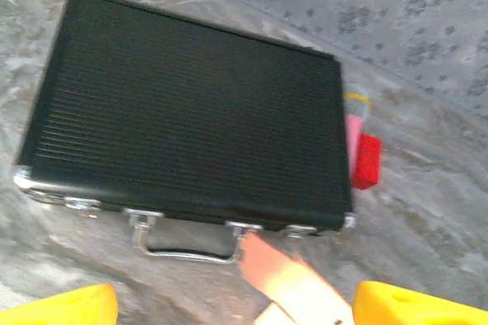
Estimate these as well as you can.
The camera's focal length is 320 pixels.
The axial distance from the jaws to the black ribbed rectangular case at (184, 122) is 8 inches.
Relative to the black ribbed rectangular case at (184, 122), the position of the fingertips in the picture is lower.
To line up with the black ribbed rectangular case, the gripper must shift left.
